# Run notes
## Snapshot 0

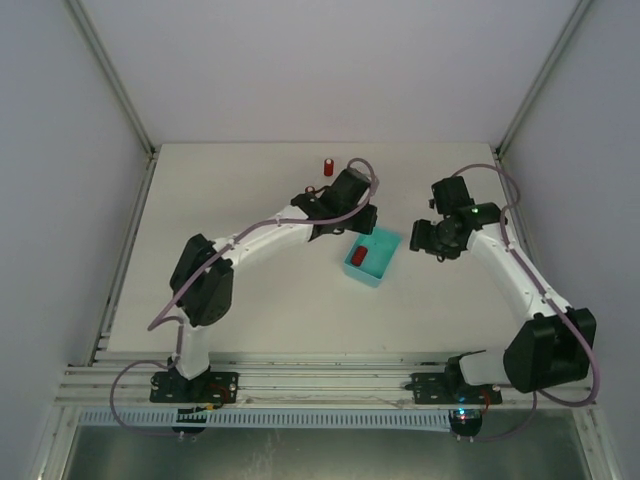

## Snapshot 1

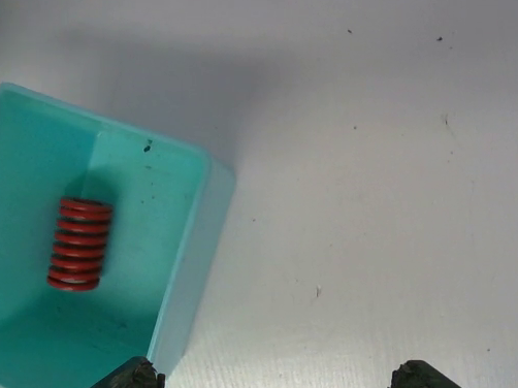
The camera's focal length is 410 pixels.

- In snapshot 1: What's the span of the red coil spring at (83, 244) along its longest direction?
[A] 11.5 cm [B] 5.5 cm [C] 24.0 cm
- [B]
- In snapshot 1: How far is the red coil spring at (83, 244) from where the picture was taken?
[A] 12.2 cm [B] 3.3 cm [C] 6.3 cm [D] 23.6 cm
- [D]
